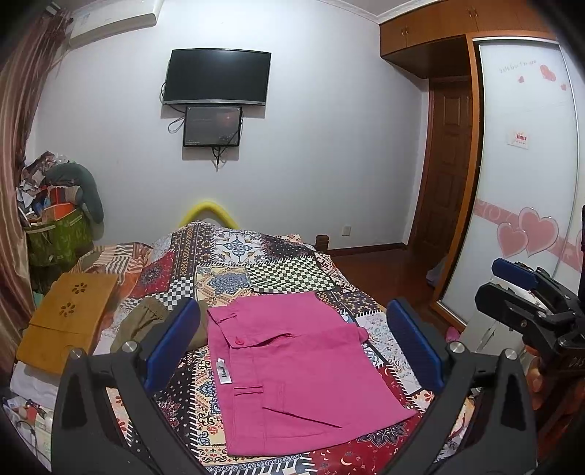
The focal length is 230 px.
Checking the surface at (397, 243) against the surface at (225, 285), the farther from the camera turns out to be the surface at (397, 243).
From where the picture was taken, the surface at (242, 278) is about 0.67 metres away.
The surface at (158, 361) is at a depth of 0.06 metres.
